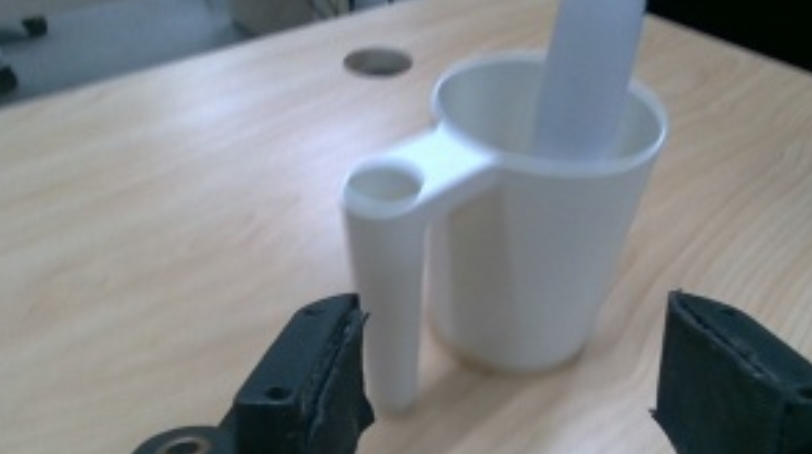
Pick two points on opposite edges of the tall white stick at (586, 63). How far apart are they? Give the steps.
Real size ≈ 2.4 cm
Edges: (548, 57), (630, 71)
Size in pixels = √((630 − 548)² + (71 − 57)²) = 83 px
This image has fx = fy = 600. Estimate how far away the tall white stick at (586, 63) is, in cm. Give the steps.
Distance from the camera = focal length × real size / size in pixels = 600 × 2.4 / 83 = 17.3 cm
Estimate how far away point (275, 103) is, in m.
0.379
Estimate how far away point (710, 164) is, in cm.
35.5
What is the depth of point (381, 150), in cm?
34.7
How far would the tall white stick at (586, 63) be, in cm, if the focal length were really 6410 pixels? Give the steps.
Distance from the camera = focal length × real size / size in pixels = 6410 × 2.4 / 83 = 185.3 cm
